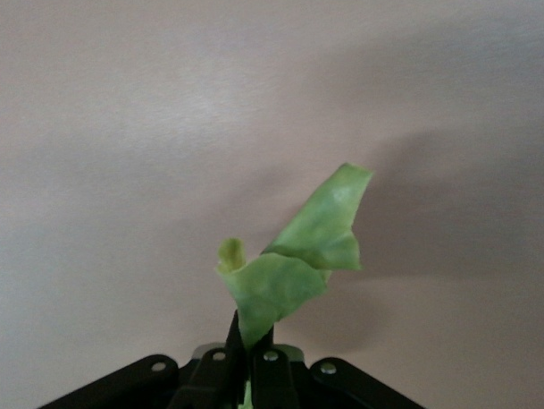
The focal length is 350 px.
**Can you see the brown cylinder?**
No

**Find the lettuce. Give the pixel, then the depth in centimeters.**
<294, 254>, 13.2 cm

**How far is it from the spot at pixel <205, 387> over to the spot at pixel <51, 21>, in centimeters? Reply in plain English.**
That's roughly 20.9 cm.

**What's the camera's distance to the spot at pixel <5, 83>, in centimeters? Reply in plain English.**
21.0 cm from the camera.

